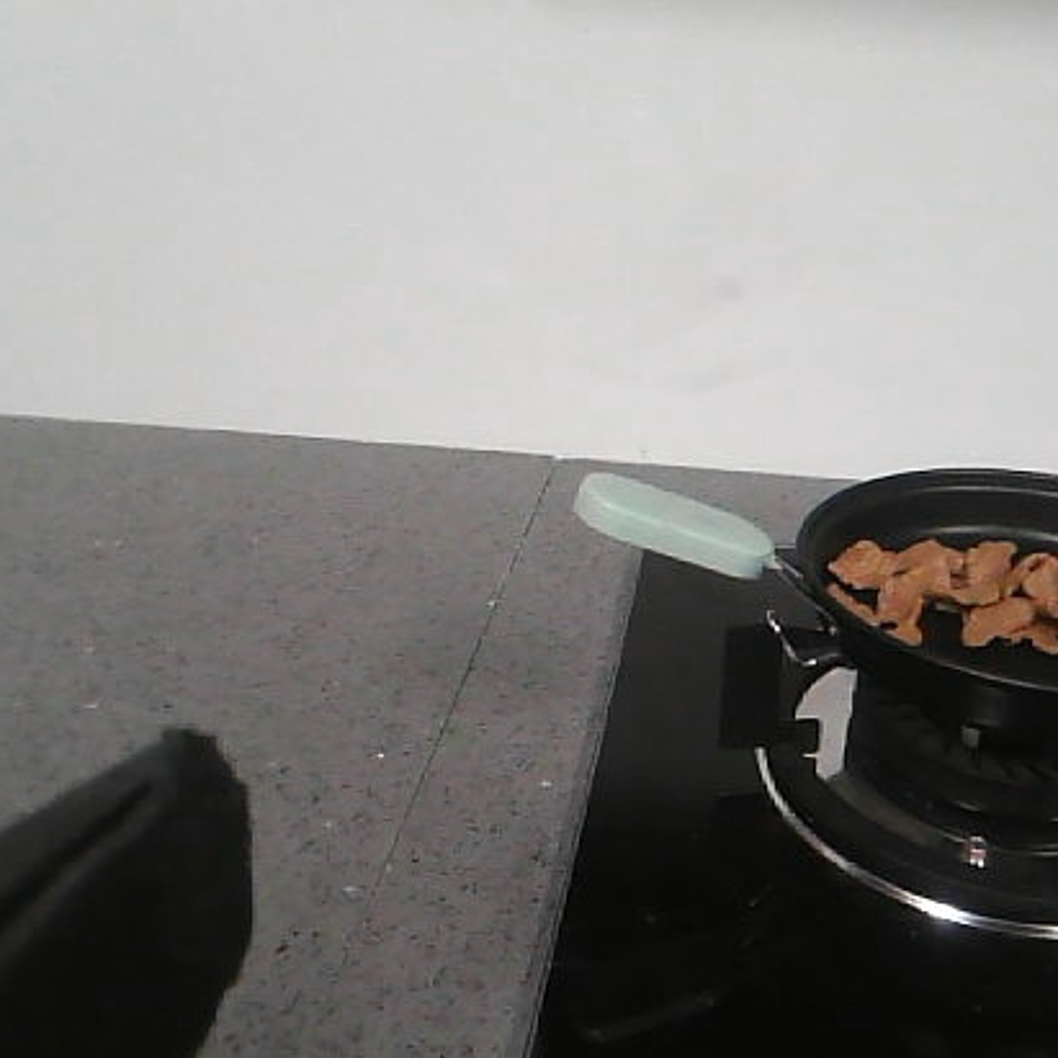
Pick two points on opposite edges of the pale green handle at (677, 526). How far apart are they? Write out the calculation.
True span ≈ 6.5 cm
Edges: (577, 493), (773, 558)
Apparent span = √((773 − 577)² + (558 − 493)²) = 206 px
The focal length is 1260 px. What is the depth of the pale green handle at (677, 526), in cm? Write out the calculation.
Distance = focal length × true span / apparent span = 1260 × 6.5 / 206 = 39.8 cm
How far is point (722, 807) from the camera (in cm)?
44.3
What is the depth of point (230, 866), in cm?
9.4
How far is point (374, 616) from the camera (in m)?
0.55
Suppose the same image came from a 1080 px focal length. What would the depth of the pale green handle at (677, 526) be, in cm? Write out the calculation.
Distance = focal length × true span / apparent span = 1080 × 6.5 / 206 = 34.1 cm
